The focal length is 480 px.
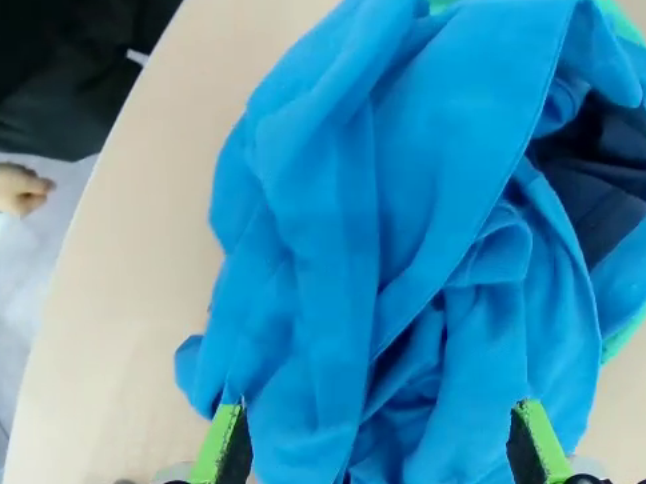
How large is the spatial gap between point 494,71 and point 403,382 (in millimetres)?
127

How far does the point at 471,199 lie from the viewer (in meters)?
0.165

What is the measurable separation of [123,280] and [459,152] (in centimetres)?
27.1

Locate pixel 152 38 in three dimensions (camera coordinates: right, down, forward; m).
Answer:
(-0.193, -0.228, 0.490)

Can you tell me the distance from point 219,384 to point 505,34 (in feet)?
0.634

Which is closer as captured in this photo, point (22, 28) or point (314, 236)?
point (314, 236)

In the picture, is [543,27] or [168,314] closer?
[543,27]

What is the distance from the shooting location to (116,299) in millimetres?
345

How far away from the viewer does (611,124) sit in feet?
0.624

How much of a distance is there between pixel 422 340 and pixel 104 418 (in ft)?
0.976

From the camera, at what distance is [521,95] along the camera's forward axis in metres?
0.161

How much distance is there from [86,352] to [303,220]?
0.886 feet

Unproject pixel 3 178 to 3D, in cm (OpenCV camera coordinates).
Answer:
(-37.7, -7.7, 48.1)

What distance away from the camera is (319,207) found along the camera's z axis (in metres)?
0.177

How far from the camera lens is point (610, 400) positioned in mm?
306

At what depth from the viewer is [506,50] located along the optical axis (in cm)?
16.5

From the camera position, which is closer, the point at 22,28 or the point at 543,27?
the point at 543,27

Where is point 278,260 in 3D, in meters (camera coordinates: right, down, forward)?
(-0.018, 0.007, 0.194)

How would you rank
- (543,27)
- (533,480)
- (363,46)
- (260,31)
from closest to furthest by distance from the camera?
(533,480)
(543,27)
(363,46)
(260,31)

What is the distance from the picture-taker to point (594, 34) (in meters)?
0.159

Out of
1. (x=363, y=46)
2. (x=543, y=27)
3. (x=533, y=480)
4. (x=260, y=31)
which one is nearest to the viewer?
(x=533, y=480)

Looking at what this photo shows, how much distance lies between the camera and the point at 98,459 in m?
0.357

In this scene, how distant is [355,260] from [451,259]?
3.5 cm
